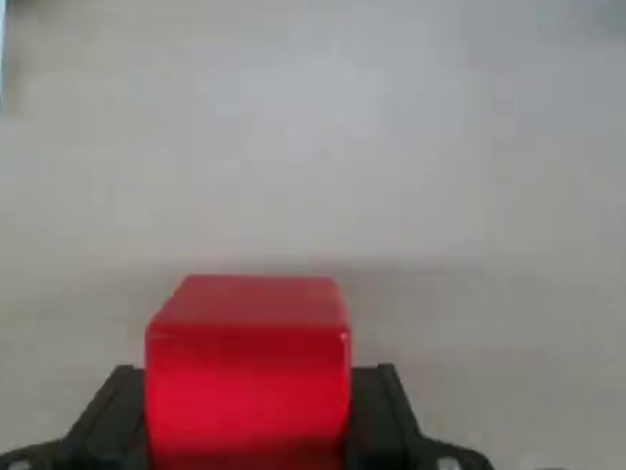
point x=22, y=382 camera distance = 29.5 centimeters.
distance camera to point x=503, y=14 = 27.8 centimeters.
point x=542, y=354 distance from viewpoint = 29.8 centimeters.
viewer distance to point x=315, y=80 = 28.1 centimeters.
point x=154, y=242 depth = 28.8 centimeters.
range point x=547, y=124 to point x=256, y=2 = 16.3 centimeters.
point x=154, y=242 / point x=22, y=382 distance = 10.7 centimeters.
